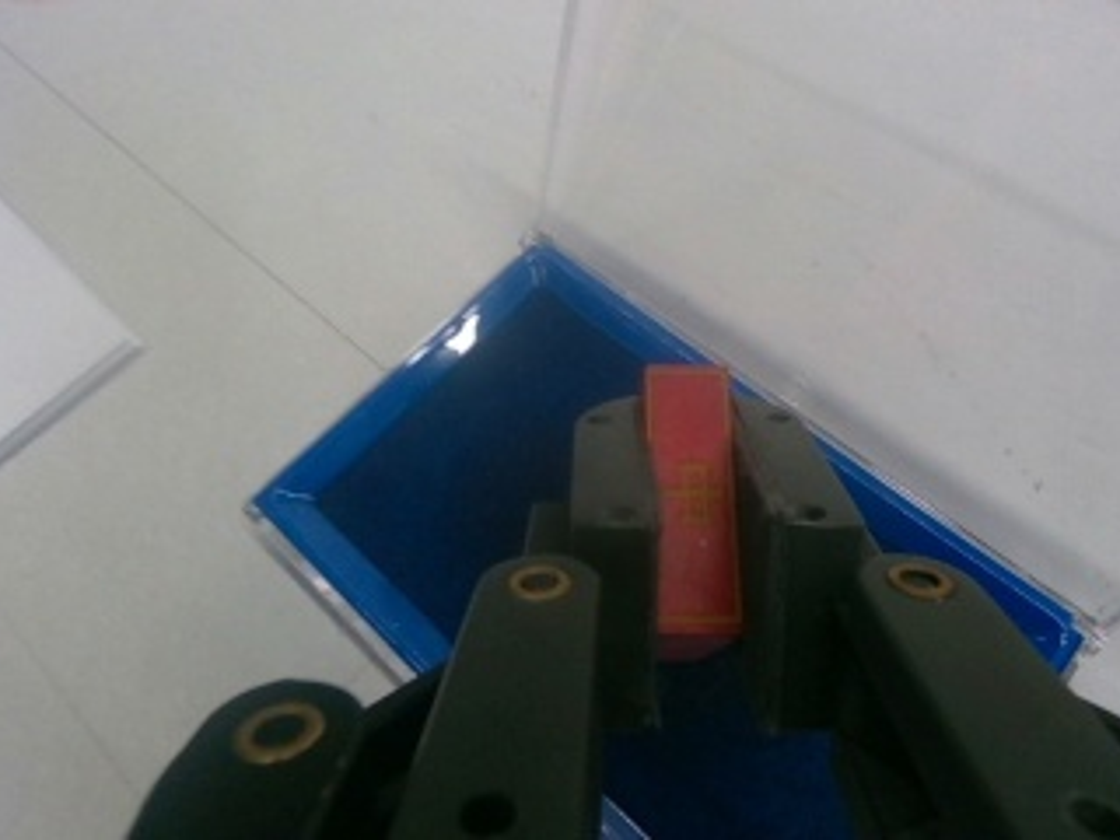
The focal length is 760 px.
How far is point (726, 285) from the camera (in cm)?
18.3
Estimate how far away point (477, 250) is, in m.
0.19
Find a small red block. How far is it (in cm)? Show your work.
Pixel: (698, 509)
Opposite edges: (686, 364), (701, 654)
Apparent size = √((701 - 686)² + (654 - 364)²) = 290 px
Actual size ≈ 3.9 cm
Depth = focal length · actual size / apparent size = 760 · 3.9 / 290 = 10.2 cm
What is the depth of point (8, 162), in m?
0.21
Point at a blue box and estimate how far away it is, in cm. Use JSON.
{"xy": [453, 421], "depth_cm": 15.4}
